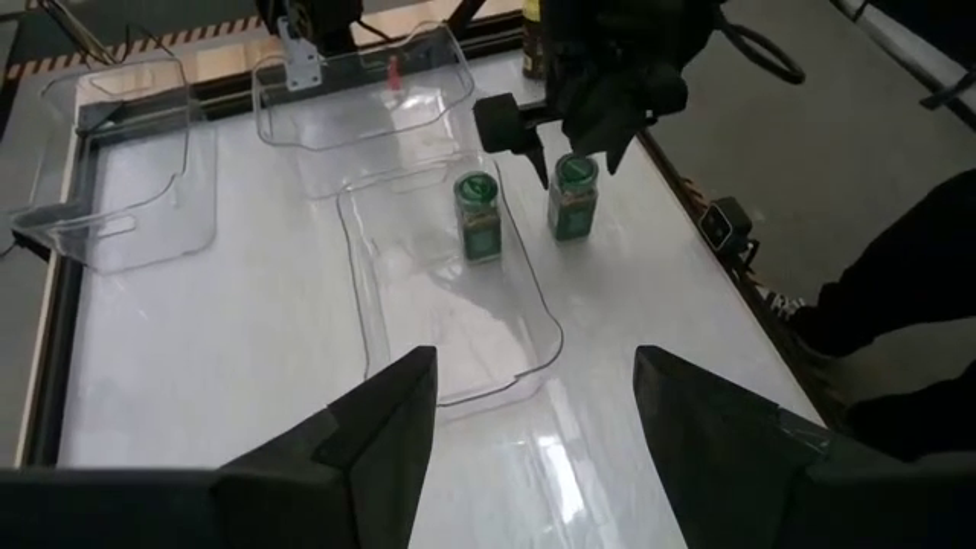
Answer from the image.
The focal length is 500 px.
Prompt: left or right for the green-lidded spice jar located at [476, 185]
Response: left

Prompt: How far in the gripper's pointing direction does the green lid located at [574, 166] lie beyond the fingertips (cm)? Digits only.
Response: 42.0

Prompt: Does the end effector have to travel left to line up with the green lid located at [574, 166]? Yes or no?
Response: no

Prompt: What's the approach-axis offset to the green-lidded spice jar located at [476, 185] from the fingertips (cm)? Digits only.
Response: 40.2

